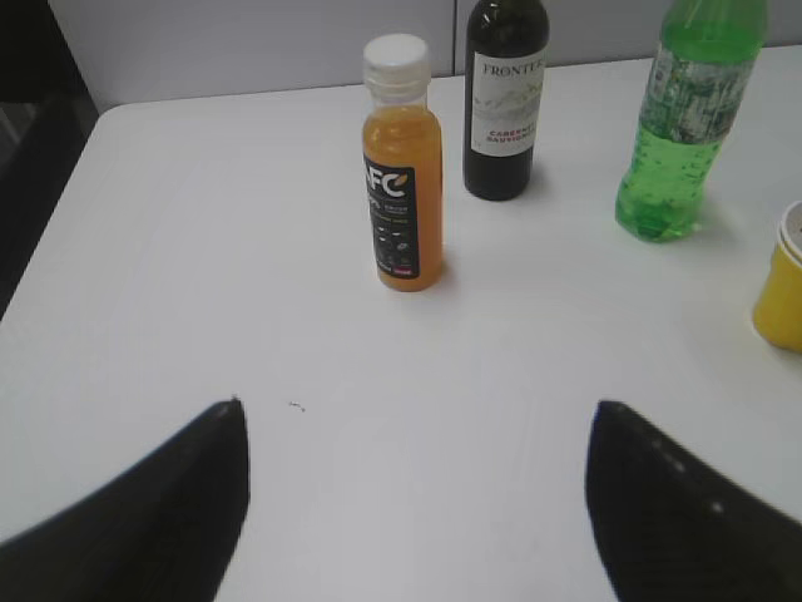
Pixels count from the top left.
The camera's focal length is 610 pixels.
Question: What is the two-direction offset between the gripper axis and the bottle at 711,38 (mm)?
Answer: right: 176 mm, up: 80 mm

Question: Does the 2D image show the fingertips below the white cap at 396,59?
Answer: yes

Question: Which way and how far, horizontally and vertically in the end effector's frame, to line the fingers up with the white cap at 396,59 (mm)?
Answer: left: 8 mm, up: 69 mm

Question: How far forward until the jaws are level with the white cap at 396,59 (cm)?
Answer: 26.2 cm

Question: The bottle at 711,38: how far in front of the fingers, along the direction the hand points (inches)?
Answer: 11.5 in

